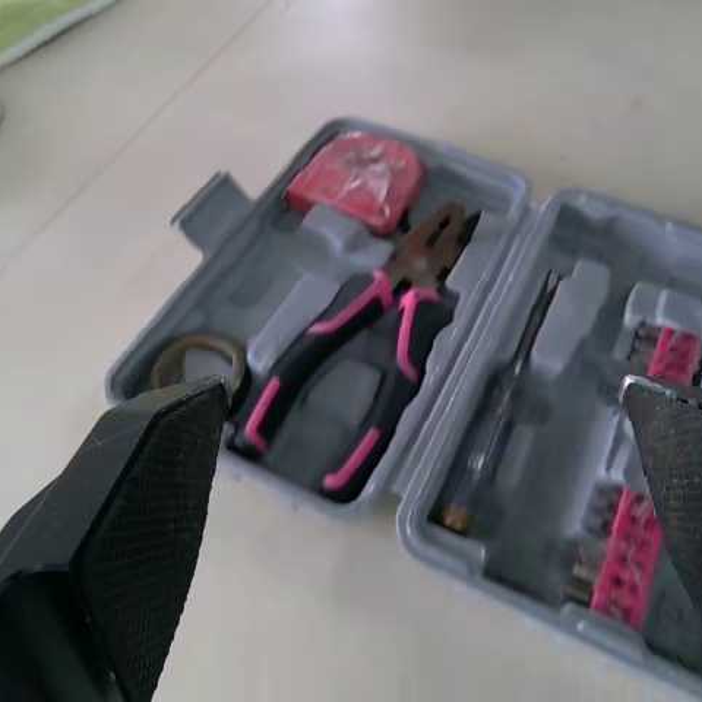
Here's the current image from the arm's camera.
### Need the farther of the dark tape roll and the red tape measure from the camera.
red tape measure

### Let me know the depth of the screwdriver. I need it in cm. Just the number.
23.8

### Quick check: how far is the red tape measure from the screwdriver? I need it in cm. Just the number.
13.3

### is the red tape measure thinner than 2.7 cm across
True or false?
false

